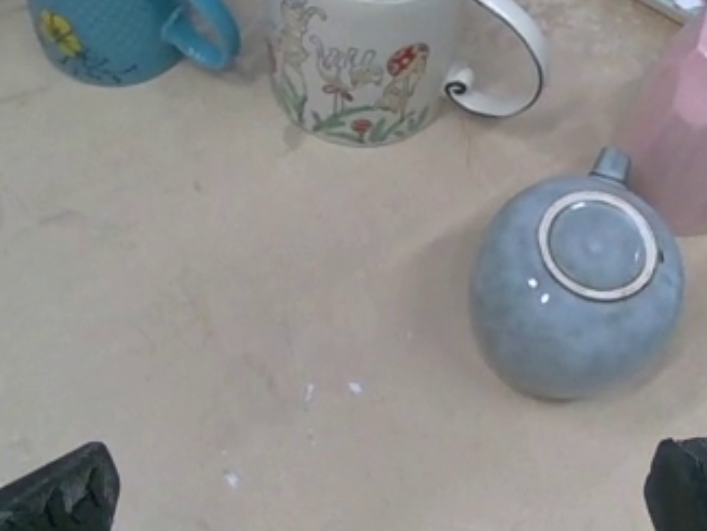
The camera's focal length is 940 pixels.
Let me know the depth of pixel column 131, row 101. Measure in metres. The depth is 0.520 m.
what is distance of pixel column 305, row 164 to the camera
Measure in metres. The camera is 0.506 m from pixel column 305, row 164.
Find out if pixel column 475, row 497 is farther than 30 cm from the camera Yes
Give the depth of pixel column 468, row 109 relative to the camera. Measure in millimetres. 506 mm from the camera.
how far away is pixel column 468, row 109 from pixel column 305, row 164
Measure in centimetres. I'd say 9.2 cm.
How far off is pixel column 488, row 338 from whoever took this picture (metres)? The depth is 0.418 m.
